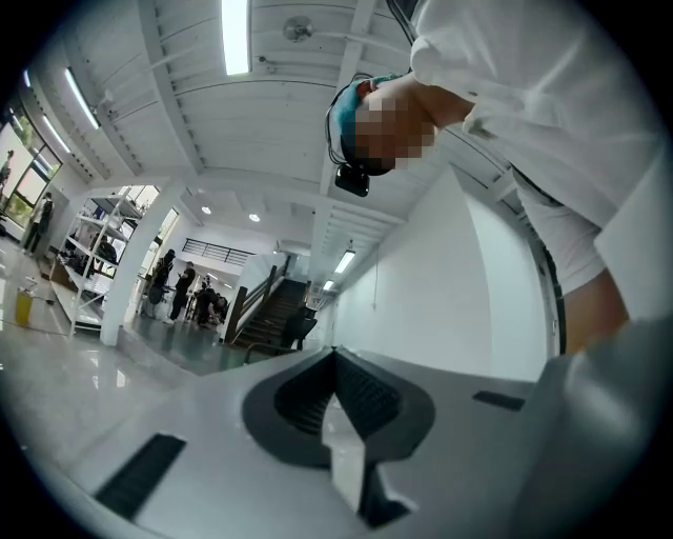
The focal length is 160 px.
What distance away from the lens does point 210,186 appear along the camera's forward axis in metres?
1.811

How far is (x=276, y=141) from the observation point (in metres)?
1.428

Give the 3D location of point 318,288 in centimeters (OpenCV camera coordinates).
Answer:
(-70.6, 71.0, 597.9)

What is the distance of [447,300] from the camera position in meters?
1.161

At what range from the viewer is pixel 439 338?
1.145m

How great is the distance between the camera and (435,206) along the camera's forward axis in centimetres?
150.7

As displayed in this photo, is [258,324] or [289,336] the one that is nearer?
[289,336]

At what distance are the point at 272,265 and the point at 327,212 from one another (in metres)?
3.632

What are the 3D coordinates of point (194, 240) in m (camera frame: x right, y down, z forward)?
(-6.707, -1.406, 5.937)

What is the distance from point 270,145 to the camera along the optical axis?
58.17 inches

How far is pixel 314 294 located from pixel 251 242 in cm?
369.8

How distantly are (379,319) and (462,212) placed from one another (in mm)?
1814

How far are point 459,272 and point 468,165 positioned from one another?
125.8 cm

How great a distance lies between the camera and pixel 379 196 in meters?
1.980

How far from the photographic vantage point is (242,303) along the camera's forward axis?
3.013 meters

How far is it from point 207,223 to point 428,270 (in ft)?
29.362

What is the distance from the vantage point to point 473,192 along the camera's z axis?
3.990ft

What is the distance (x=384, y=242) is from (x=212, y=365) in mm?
3219

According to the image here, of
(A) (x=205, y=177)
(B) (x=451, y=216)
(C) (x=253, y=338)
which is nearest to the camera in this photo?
(B) (x=451, y=216)

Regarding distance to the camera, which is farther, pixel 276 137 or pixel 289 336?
pixel 289 336

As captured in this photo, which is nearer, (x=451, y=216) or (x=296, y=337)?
(x=451, y=216)

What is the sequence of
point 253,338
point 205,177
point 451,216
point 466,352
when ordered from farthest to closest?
point 253,338
point 205,177
point 451,216
point 466,352

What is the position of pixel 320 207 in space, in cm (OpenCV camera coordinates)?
(-22.6, -85.9, 208.9)
